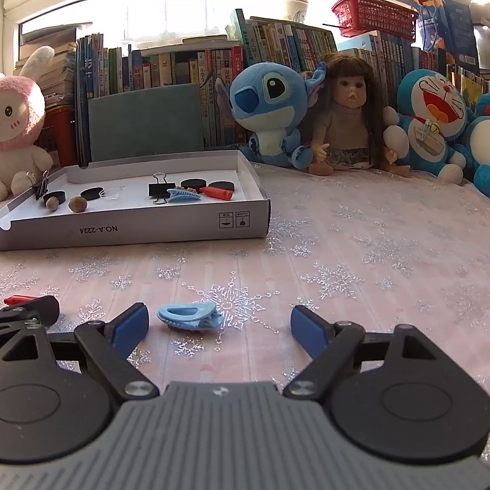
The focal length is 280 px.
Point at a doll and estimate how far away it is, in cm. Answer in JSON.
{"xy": [345, 124], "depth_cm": 43.7}
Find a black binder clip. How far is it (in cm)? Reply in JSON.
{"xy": [159, 191], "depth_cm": 33.4}
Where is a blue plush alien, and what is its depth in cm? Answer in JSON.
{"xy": [268, 99], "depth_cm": 39.1}
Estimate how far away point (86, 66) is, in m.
0.442
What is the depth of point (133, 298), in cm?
18.3
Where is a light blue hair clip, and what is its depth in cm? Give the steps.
Pixel: (195, 315)
Edges: (159, 319), (221, 315)
Size in the image = √((221 − 159)² + (319 − 315)²) = 62 px
Physical size ≈ 3.6 cm
Depth = focal length × physical size / size in the image = 280 × 3.6 / 62 = 16.3 cm
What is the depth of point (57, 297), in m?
0.183
